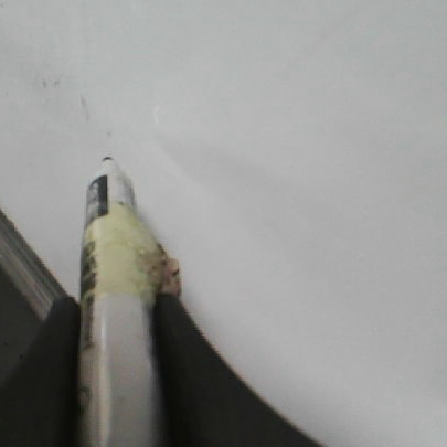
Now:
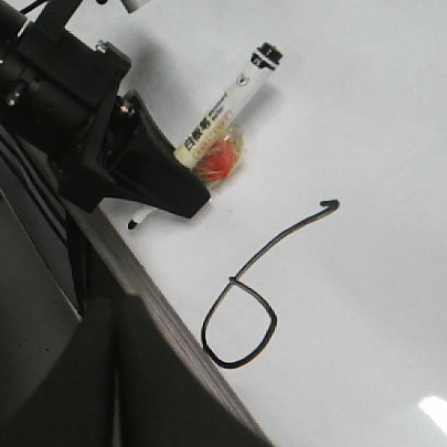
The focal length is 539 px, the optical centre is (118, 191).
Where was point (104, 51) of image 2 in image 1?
moved
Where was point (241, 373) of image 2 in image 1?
hidden
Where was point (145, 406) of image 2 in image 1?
on the gripper
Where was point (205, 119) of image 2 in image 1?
moved
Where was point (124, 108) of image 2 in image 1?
moved
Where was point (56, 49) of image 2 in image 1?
moved
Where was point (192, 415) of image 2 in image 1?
on the gripper
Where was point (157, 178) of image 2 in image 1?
moved
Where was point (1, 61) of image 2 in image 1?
moved
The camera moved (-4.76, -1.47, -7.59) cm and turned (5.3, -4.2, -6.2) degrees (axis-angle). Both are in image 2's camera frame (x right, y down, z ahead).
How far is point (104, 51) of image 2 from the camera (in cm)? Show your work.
Match in image 1: it moved, so can't triangulate
Estimated depth ~ 29.1 cm
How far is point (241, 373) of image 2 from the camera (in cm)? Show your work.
Match in image 1: hidden, so can't triangulate
Estimated depth ~ 30.3 cm
